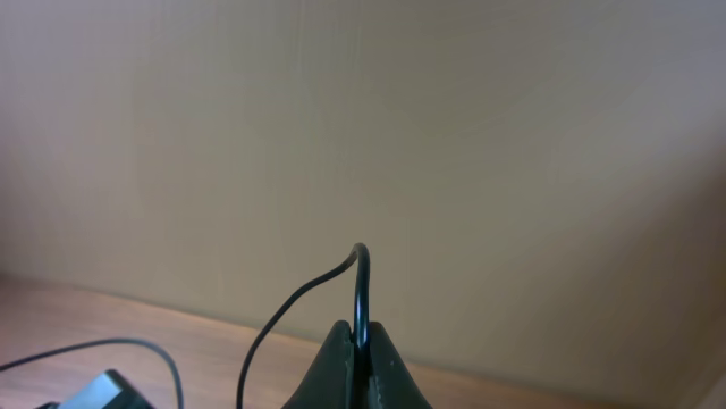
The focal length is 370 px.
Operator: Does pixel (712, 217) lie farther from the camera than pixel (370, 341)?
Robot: yes
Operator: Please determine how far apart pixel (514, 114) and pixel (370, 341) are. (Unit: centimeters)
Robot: 55.5 centimeters
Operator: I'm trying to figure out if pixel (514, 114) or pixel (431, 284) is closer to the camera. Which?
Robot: pixel (514, 114)
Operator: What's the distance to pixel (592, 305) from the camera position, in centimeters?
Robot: 66.6 centimeters
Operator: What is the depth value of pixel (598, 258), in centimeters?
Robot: 62.9 centimeters
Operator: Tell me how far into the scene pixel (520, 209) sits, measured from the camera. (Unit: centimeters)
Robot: 61.8 centimeters
